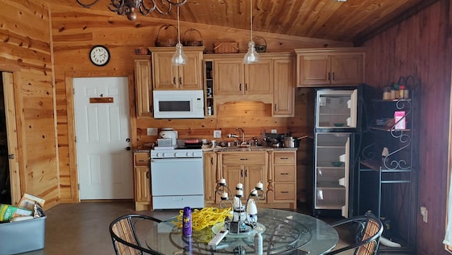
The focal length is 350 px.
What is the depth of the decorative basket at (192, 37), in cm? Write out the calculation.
Opposite edges: (182, 38), (202, 38)
Real span ≈ 31.7 cm
Span in the image = 202 - 182 = 20 px
Depth = focal length × real span / span in the image = 350 × 31.7 / 20 = 554.8 cm
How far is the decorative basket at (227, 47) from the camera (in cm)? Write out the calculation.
Opposite edges: (213, 48), (239, 48)
Real span ≈ 38.7 cm
Span in the image = 239 - 213 = 26 px
Depth = focal length × real span / span in the image = 350 × 38.7 / 26 = 521.0 cm
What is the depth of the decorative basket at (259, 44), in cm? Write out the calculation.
Opposite edges: (259, 36), (259, 53)
Real span ≈ 25.7 cm
Span in the image = 53 - 36 = 17 px
Depth = focal length × real span / span in the image = 350 × 25.7 / 17 = 529.1 cm
